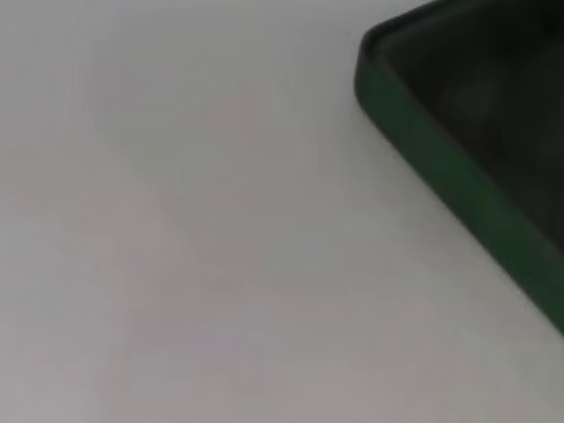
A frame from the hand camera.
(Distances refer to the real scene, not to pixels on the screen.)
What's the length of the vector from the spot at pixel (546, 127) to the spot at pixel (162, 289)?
Approx. 86 mm.
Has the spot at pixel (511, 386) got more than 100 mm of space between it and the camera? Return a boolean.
True
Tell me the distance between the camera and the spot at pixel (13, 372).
Approx. 231 mm.
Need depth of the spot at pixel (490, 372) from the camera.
Approx. 243 mm.
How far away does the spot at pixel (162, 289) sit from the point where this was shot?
Approx. 245 mm.
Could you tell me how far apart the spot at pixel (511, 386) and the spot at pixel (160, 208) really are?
Approx. 76 mm.
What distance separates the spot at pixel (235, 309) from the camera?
Approx. 244 mm.
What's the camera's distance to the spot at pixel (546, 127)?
Approx. 264 mm.
